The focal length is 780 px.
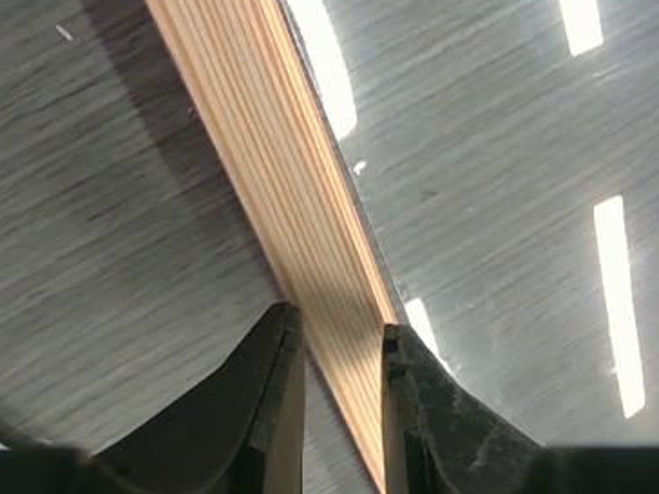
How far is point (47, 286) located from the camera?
0.15 metres

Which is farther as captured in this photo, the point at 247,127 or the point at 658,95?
the point at 658,95

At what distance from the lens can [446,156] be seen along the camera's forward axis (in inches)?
6.53

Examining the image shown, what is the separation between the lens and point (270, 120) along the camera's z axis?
0.459 feet

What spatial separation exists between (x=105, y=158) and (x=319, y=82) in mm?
42

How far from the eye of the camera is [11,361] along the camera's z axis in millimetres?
155

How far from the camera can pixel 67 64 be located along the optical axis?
0.431 ft

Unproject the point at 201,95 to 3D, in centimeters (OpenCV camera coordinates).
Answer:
(-2.2, -2.6, 13.6)

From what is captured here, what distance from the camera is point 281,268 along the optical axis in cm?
15.5

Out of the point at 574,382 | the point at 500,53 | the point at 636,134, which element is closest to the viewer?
the point at 500,53

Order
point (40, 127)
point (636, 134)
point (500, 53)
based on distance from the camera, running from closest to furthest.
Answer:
point (40, 127)
point (500, 53)
point (636, 134)

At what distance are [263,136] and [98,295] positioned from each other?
0.05 metres

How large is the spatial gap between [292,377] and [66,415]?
0.07 metres

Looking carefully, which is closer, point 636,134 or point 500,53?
point 500,53

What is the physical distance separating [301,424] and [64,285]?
0.06 m

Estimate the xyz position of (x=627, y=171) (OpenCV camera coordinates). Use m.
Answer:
(0.072, -0.018, 0.186)

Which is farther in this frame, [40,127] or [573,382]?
[573,382]

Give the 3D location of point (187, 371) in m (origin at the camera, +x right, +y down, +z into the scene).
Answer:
(-0.031, 0.027, 0.171)

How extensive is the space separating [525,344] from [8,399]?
124mm

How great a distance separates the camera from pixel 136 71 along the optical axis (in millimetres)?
136

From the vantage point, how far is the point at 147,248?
0.502 ft

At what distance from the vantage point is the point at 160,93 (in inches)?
5.46
